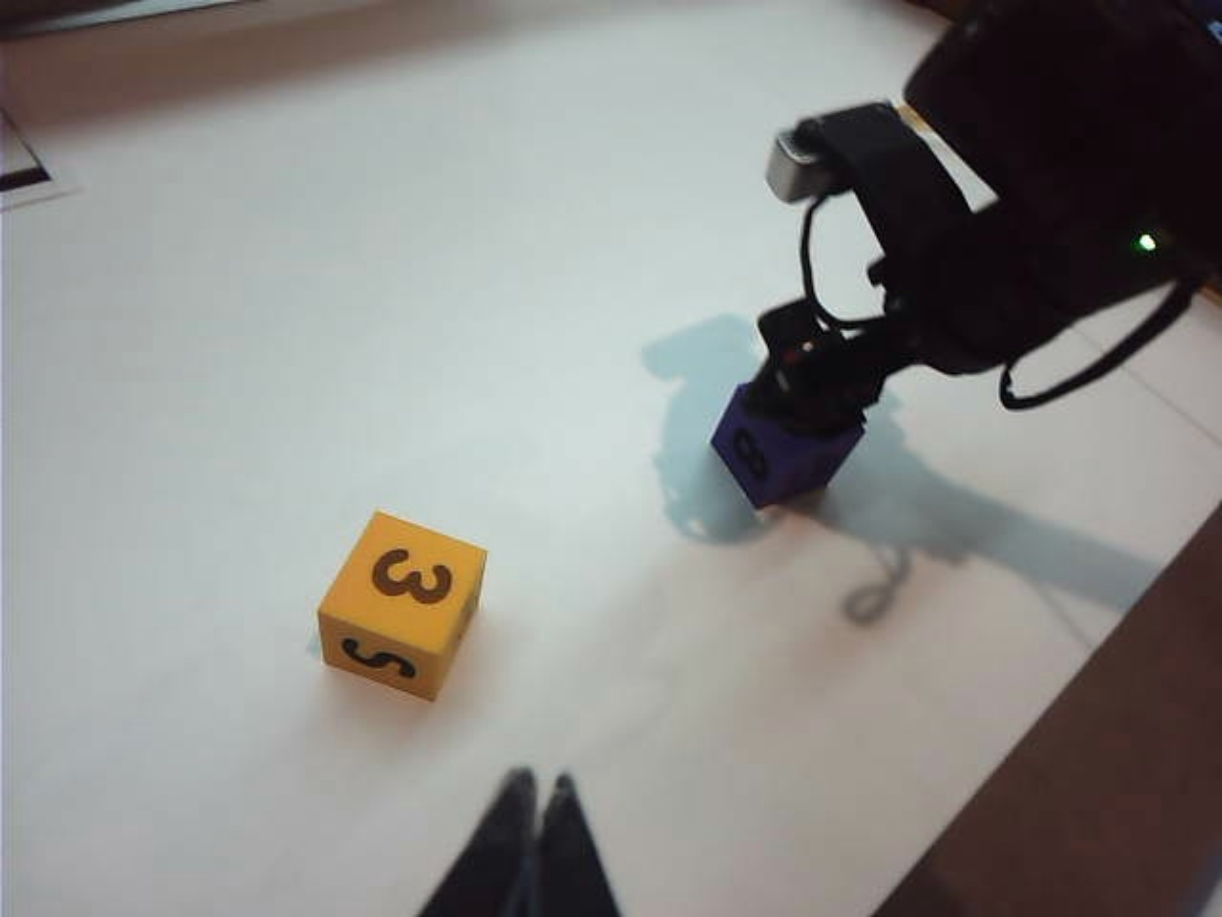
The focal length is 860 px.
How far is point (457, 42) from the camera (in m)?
0.686
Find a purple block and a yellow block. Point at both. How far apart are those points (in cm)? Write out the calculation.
Purple block: pixel (774, 463), depth ≈ 44.6 cm
Yellow block: pixel (396, 610), depth ≈ 34.4 cm
Offset in the image plane ≈ 17.7 cm
Depth offset = 44.6 − 34.4 = 10.2 cm
Distance = √(offset in the image plane² + depth offset²) = √(17.7² + 10.2²) = 20.4 cm
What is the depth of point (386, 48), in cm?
65.9
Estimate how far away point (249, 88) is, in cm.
59.5
